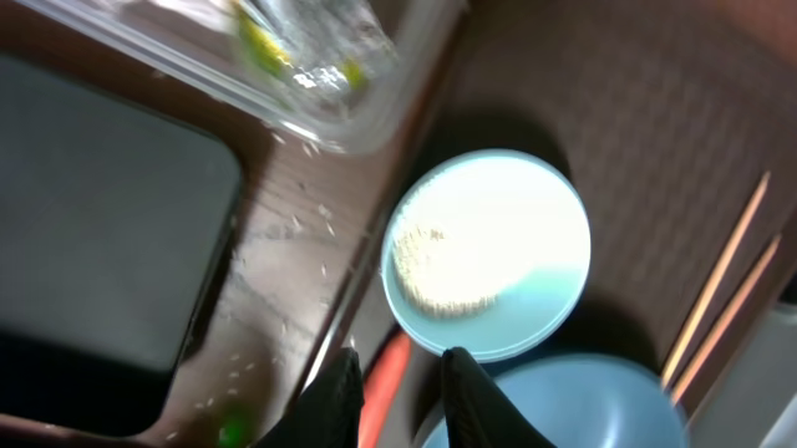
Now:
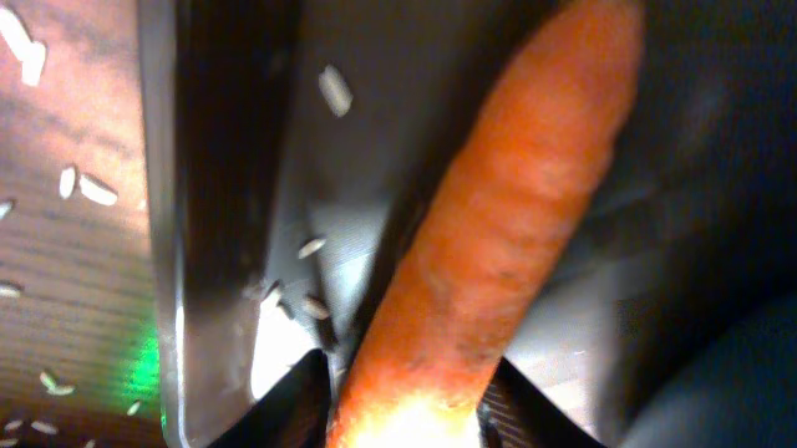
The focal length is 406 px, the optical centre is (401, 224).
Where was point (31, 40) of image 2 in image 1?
[287, 328]
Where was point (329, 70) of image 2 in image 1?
[351, 337]
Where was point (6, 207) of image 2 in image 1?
[253, 364]
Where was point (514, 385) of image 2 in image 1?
on the gripper
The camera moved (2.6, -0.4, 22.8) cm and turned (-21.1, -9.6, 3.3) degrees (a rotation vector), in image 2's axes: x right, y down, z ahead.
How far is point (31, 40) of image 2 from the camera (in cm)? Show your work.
Match in image 1: (287, 328)
Lens distortion: small
With the camera's turn undone = (287, 328) rotated by (21.1, 9.6, -3.3) degrees = (362, 179)
Parallax in x = 362 - 31 = 331 px
Pixels from centre = 362 - 401 = -39 px
Depth = (focal length * move right - pixels from centre * move ahead) / parallax = (406 * 2.6 - (-39) * 22.8) / 331 = (1055.6 - (-889.2)) / 331 = 1944.8 / 331 = 5.9 cm
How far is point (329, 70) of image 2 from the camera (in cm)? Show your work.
Match in image 1: (351, 337)
Lens distortion: small
With the camera's turn undone = (351, 337) rotated by (21.1, 9.6, -3.3) degrees = (423, 185)
Parallax in y = 185 - 70 = 115 px
Pixels from centre = 185 - 224 = -39 px
Depth = (focal length * move down - pixels from centre * move ahead) / parallax = (406 * (-0.4) - (-39) * 22.8) / 115 = (-162.4 - (-889.2)) / 115 = 726.8 / 115 = 6.3 cm
